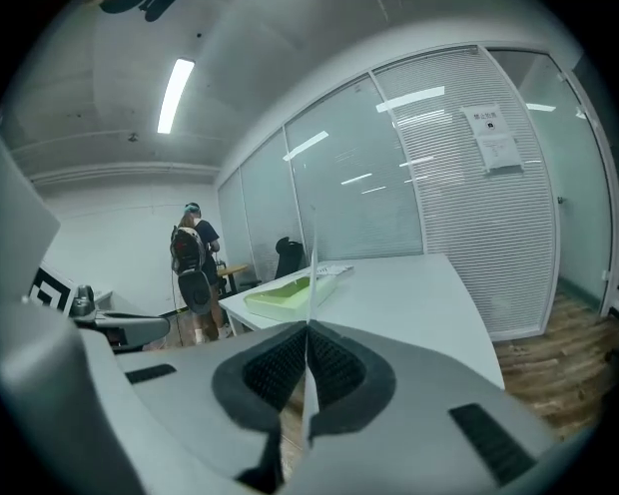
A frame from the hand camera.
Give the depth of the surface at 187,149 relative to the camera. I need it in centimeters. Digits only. 202.7
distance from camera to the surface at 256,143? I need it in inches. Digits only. 71.8
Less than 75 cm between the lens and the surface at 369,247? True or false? False
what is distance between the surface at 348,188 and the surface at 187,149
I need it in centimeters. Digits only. 304.1
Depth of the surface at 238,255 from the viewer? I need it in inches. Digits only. 101.4
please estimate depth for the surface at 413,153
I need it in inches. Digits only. 33.0
